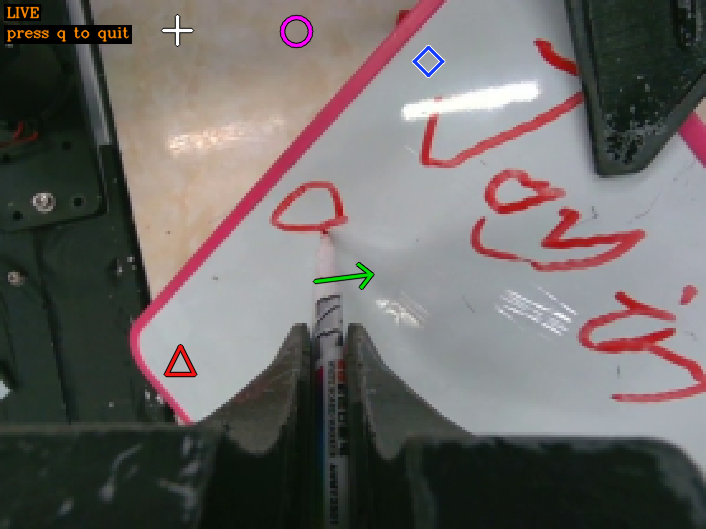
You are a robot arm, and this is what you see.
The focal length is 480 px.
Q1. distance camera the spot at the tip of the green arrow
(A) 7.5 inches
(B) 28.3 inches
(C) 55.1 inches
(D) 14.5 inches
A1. (A) 7.5 inches

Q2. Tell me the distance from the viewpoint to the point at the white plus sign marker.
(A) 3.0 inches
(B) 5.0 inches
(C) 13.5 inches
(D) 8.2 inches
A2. (C) 13.5 inches

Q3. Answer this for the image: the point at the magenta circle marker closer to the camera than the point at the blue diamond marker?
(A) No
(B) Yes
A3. (A) No

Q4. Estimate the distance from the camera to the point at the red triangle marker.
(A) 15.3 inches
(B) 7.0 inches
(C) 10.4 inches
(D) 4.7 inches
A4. (C) 10.4 inches

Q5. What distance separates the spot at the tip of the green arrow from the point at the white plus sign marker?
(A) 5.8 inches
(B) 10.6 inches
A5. (B) 10.6 inches

